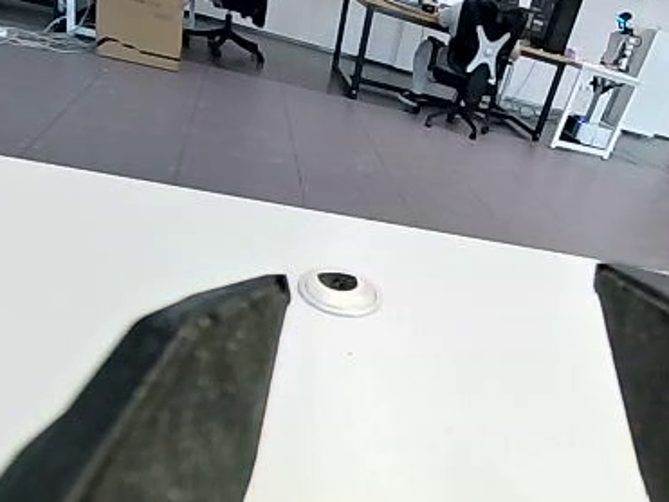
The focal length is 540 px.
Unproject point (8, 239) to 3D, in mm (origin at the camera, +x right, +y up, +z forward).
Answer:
(-199, 7, 373)

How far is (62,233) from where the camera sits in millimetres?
390

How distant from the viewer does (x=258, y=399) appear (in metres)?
0.090

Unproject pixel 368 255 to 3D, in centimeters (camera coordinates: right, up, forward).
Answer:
(3.0, -0.4, 45.6)

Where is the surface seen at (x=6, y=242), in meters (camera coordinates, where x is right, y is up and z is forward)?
(-0.197, 0.004, 0.368)

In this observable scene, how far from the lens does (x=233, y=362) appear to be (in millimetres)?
81

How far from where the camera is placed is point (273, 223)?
467mm

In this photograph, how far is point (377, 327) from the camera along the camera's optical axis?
1.213ft

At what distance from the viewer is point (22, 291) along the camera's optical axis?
0.331 metres

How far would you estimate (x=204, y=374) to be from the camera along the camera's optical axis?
0.240ft

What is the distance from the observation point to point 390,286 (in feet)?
1.375

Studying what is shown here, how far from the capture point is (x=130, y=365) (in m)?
0.066
